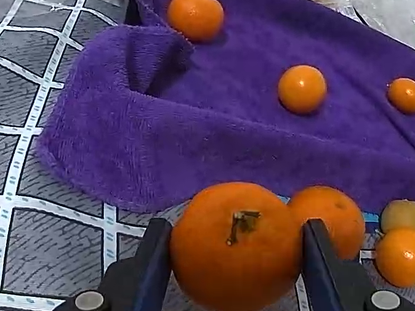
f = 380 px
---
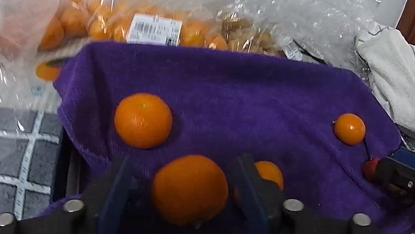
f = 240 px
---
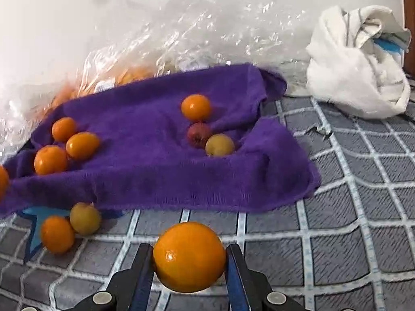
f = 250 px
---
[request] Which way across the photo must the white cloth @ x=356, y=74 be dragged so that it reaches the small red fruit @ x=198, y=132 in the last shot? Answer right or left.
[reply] left
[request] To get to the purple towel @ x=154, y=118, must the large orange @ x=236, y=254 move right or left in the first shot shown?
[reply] left
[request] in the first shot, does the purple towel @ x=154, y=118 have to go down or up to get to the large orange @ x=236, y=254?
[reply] down
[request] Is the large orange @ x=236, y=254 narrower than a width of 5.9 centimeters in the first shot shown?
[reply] yes
